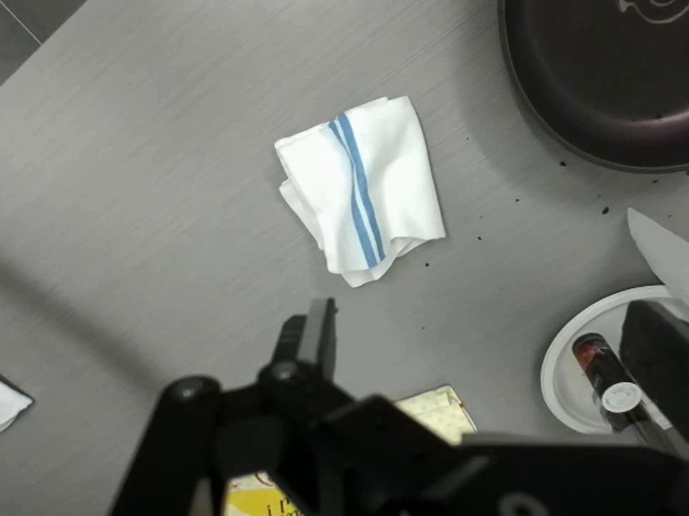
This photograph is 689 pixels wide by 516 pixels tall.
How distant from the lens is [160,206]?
0.572 metres

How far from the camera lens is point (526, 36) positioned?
460mm

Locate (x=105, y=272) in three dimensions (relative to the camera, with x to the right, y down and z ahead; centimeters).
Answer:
(-26.9, 1.7, 61.4)

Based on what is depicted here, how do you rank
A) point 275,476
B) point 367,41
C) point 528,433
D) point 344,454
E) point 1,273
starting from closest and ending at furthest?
point 344,454
point 275,476
point 367,41
point 1,273
point 528,433

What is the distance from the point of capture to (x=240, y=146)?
1.762 feet

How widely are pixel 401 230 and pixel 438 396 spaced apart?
250 millimetres

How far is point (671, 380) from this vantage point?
131 millimetres

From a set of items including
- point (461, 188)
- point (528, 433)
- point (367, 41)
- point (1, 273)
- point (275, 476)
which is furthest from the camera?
point (528, 433)

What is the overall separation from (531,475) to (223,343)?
1.955 feet

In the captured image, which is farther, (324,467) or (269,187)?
(269,187)

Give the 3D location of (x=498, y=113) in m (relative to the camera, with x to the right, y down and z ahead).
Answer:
(0.150, -0.141, 0.505)

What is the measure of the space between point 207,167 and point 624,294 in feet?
1.538

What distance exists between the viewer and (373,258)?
512 mm

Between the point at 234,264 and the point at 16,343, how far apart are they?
300mm

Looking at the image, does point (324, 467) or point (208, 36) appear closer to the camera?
point (324, 467)

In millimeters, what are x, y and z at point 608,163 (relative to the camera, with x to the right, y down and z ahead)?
(234, -84, 452)

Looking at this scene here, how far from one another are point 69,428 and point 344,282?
43.8 cm

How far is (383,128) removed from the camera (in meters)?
0.473

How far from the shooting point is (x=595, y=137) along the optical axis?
0.472 m

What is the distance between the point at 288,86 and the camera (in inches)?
19.94

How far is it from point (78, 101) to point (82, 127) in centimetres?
2.6

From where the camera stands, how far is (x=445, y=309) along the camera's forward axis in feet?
2.003

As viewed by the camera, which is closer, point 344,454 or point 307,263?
point 344,454
